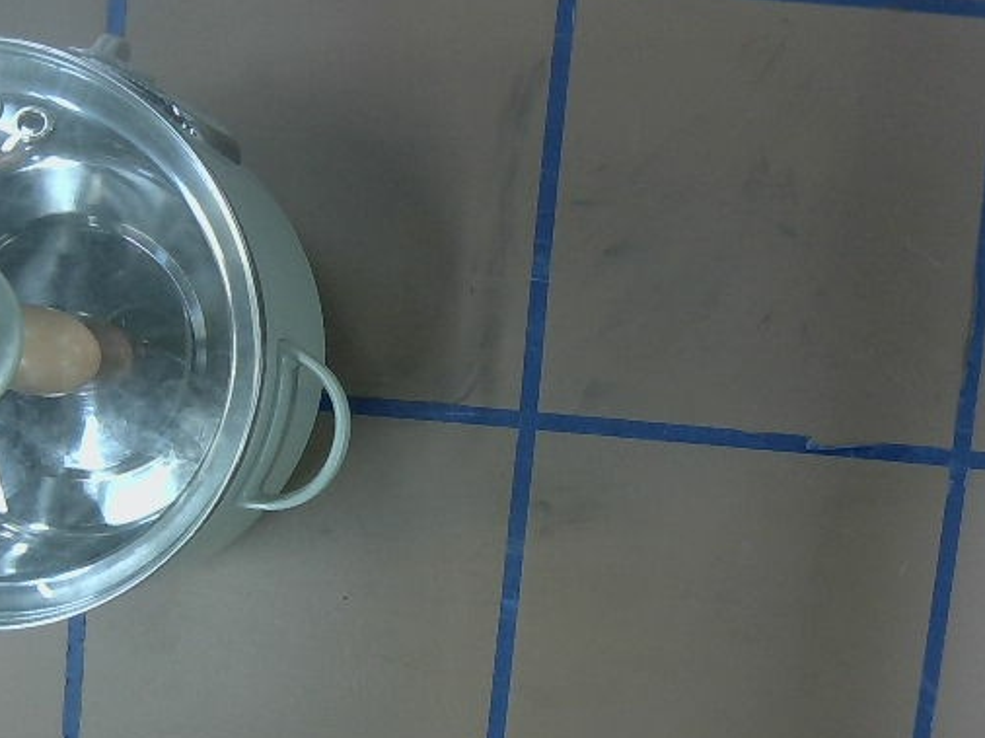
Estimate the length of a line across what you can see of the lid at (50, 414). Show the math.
Physical size: about 22.9 cm
Edges: (50, 49), (50, 618)
Size in the image = 618 - 49 = 569 px
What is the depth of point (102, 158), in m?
0.406
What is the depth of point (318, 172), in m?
0.485
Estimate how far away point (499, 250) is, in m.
0.486
